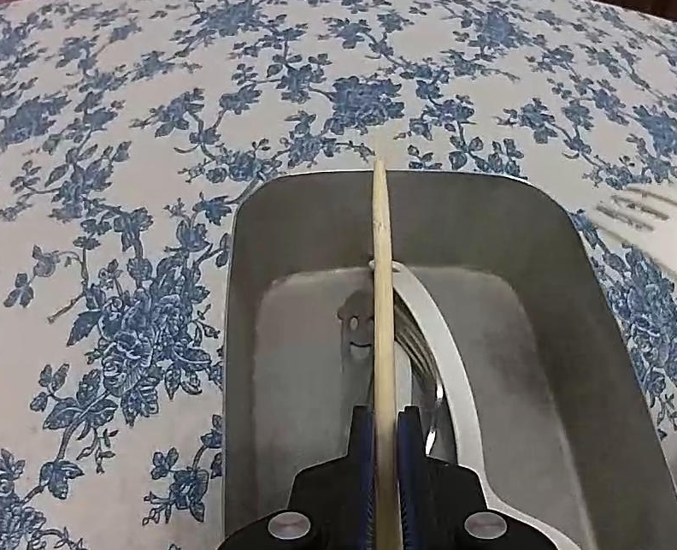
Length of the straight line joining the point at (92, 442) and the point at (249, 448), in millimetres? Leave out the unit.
64

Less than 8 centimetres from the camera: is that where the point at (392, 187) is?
No.

